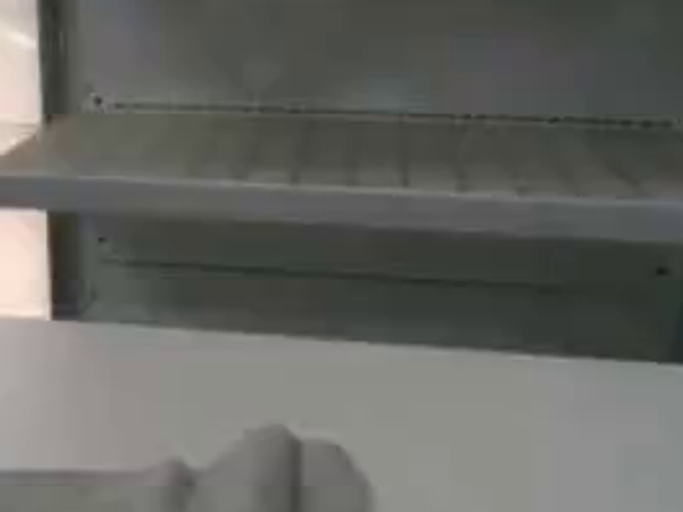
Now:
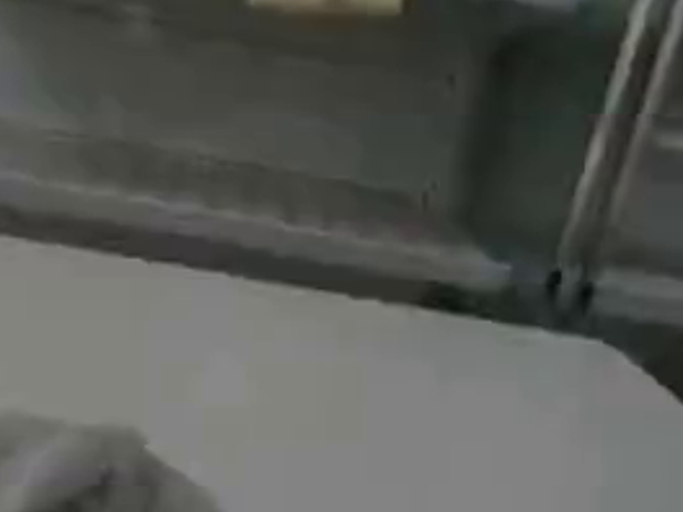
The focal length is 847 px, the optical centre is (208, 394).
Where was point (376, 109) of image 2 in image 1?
[616, 15]
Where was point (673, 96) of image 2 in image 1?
out of view
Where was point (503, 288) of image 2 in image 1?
out of view
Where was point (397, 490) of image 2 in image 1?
out of view
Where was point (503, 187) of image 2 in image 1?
out of view
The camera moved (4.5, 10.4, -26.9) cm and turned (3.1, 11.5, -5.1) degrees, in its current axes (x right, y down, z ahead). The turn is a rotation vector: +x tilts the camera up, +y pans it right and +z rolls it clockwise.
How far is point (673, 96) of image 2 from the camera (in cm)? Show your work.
In image 1: out of view, so can't triangulate
Estimated depth ≈ 141.0 cm
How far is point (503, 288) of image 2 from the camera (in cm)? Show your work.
In image 1: out of view, so can't triangulate
Estimated depth ≈ 116.4 cm
